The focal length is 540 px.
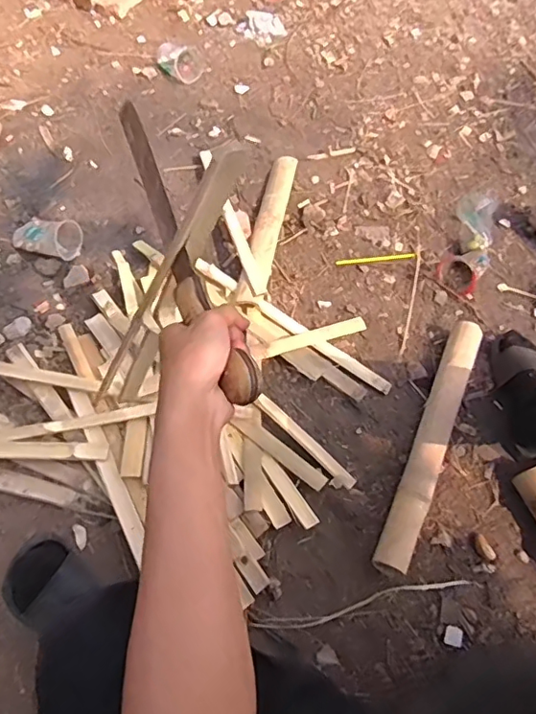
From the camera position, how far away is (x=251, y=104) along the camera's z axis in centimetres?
159.1

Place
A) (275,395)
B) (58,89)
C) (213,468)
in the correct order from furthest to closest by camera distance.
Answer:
(58,89), (275,395), (213,468)

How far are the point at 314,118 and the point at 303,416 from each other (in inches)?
37.40

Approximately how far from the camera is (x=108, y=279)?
1.237 meters

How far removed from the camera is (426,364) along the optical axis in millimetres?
1158

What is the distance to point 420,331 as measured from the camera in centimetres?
121.5

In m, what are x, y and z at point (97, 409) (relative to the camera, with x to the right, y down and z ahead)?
(-0.326, 0.101, 1.031)

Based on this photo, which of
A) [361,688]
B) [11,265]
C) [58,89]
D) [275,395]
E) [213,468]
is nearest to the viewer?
[213,468]

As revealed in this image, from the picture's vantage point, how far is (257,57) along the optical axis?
1.701 m

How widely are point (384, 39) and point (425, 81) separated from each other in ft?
0.822

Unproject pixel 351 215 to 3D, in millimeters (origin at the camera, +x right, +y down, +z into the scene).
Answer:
(214, -363, 1374)

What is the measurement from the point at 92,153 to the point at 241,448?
0.945 metres

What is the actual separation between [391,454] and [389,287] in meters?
0.413

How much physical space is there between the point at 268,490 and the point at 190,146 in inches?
38.77

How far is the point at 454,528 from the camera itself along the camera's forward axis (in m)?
1.002

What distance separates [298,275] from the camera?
1277 millimetres

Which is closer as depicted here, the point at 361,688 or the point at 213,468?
the point at 213,468

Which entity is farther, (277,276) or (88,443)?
(277,276)

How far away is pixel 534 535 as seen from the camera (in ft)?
3.274

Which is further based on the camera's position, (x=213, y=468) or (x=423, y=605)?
(x=423, y=605)

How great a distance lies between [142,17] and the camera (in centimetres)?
176.9

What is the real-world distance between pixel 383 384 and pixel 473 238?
0.462 m

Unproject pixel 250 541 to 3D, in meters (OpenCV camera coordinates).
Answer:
(-0.030, 0.325, 0.949)
